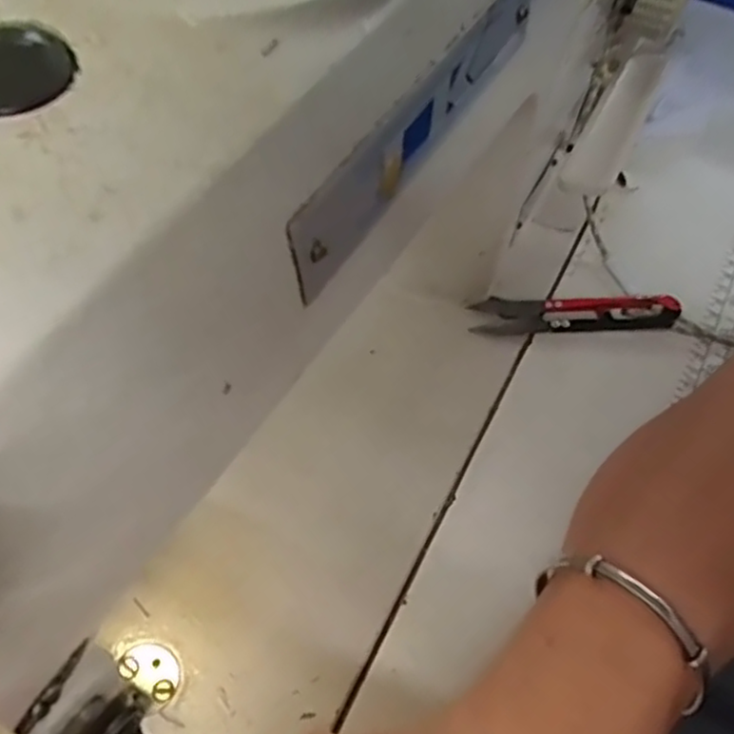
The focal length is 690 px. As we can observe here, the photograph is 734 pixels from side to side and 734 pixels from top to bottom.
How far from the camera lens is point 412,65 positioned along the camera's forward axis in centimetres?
14.4

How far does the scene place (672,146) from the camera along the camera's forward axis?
472 millimetres

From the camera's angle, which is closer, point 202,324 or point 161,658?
point 202,324

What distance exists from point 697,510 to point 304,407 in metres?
0.171

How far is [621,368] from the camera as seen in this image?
35.3cm

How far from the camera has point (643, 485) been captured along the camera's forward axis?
0.861ft

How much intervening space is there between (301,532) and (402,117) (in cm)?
20.0

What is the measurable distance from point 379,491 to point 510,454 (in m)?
0.062

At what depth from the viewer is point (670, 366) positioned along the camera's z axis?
1.158 ft

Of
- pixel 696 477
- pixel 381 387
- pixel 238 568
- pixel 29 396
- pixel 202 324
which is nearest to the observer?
pixel 29 396

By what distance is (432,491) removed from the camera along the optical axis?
0.310 metres

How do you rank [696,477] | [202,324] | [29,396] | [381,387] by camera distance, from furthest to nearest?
1. [381,387]
2. [696,477]
3. [202,324]
4. [29,396]

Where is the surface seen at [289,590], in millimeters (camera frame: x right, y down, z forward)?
(-32, 92, 284)

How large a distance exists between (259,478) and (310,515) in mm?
29

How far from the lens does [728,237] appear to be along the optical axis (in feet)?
1.281

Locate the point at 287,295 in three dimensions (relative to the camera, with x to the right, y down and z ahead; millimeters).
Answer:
(-15, -14, 133)

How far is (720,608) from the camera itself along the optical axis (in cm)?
23.5

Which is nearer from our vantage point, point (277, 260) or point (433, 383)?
point (277, 260)

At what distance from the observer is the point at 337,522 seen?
0.997 feet

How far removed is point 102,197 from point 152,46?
2.9 centimetres

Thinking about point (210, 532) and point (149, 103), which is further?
point (210, 532)

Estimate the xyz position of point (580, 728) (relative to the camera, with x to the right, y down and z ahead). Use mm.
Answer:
(66, 112, 214)

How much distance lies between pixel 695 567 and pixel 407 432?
13.5 cm
